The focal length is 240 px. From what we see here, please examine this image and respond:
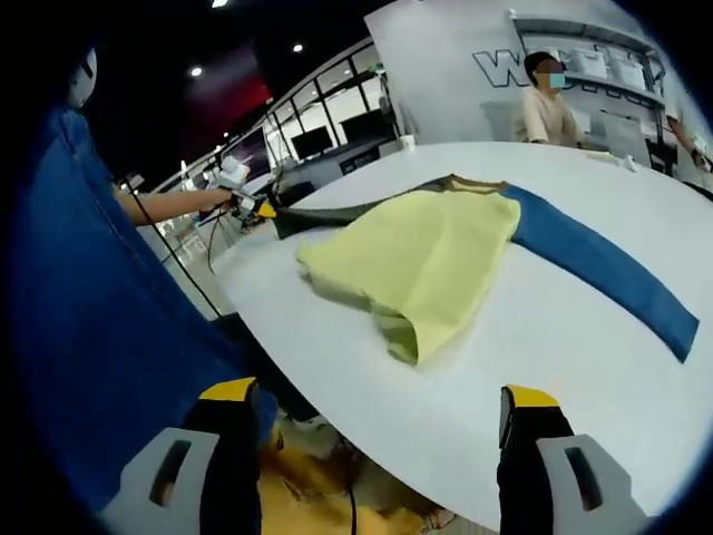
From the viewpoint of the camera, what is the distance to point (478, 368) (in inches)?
6.99

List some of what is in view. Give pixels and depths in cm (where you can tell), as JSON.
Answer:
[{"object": "smooth white table", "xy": [557, 379], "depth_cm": 13.7}, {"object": "blue sleeve", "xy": [602, 268]}]

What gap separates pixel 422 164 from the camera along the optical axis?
0.777 m

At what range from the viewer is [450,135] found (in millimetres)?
2252

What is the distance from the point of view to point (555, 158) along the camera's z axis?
1.775 ft

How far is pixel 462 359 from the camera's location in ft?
0.623

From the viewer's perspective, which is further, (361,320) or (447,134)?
(447,134)

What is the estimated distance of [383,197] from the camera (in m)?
0.579

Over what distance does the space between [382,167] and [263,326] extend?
32.30 inches

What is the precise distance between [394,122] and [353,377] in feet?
9.382

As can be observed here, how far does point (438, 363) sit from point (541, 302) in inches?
5.09

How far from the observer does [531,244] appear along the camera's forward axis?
262 mm

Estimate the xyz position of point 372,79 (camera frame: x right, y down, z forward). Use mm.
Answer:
(25, -3239, 2794)

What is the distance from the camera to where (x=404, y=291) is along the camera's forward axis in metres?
0.256

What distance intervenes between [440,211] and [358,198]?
0.307 meters

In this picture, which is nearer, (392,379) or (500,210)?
(392,379)

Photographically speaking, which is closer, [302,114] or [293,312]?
[293,312]

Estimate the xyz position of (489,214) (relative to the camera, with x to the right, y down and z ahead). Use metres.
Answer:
(0.191, -0.106, 0.338)
